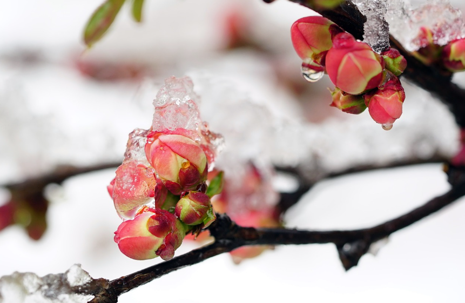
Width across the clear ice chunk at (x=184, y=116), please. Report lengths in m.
0.011
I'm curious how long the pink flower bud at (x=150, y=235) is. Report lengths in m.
0.014
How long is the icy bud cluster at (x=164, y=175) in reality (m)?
0.037
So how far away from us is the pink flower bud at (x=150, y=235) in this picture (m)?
0.119
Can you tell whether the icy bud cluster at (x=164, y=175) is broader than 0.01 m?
yep
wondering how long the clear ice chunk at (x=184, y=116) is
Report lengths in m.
0.019
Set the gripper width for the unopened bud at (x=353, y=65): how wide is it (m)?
0.012
